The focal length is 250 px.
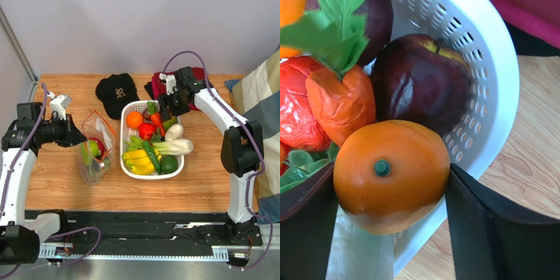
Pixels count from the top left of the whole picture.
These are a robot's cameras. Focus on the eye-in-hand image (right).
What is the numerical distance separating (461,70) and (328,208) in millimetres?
117

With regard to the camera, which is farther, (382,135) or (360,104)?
(360,104)

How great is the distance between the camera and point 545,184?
0.253 m

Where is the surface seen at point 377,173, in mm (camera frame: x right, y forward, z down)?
(-19, 107, 14)

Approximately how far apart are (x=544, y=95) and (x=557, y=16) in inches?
2.97

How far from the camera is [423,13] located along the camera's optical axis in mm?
179

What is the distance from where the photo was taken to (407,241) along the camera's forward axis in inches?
7.29

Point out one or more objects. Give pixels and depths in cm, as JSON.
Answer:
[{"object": "dark apple", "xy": [420, 82], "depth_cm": 15.5}, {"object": "red tomato", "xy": [285, 105], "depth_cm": 17.2}, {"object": "orange-green mango", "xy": [396, 192], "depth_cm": 10.9}]

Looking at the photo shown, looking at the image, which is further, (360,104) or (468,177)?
(360,104)

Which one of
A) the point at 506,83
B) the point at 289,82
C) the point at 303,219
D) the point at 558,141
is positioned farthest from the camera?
the point at 558,141

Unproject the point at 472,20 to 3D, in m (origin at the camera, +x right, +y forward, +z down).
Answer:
(0.026, 0.131, -0.061)

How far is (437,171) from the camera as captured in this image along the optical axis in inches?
4.69

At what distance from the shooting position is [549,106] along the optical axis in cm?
22.8

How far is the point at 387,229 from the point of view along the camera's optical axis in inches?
4.79

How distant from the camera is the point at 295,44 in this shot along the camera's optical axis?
0.374 ft

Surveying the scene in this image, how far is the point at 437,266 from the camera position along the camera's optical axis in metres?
0.300

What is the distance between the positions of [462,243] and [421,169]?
0.115ft
